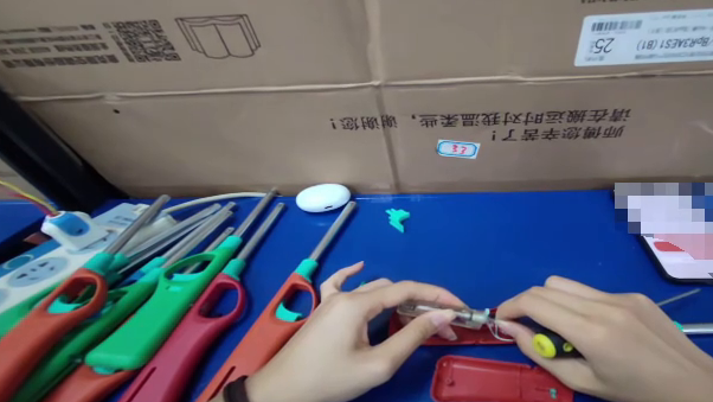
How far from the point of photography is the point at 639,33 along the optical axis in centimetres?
25.6

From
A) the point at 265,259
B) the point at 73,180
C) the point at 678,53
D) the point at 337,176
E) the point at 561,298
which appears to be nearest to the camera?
the point at 561,298

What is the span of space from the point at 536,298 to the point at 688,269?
0.588 ft

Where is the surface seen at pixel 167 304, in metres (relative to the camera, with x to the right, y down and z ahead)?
(-0.139, 0.104, 0.325)

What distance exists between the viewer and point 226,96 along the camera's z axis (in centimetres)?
39.0

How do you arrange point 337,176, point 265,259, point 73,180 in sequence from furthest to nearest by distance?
point 73,180 → point 337,176 → point 265,259

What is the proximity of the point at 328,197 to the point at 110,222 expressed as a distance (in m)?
0.218

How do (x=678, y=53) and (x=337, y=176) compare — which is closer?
(x=678, y=53)

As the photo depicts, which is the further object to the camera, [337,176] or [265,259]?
[337,176]

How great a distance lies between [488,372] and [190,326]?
220 mm

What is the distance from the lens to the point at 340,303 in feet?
0.754

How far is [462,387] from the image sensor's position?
0.236 meters

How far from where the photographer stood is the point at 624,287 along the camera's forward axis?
0.901ft

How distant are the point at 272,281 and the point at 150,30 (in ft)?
0.980

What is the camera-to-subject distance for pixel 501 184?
421 millimetres

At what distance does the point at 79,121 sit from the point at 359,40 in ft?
1.070

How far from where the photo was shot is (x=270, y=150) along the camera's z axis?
0.448m

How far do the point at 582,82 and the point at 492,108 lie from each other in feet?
0.270

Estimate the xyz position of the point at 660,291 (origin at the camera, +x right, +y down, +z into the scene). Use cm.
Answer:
(24.1, 9.6, 26.5)

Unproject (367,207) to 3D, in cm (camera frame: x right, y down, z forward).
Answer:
(1.4, 0.9, 43.3)

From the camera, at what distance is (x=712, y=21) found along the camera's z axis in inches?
9.38

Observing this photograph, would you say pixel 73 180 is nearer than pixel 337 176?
No

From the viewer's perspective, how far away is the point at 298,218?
447 millimetres
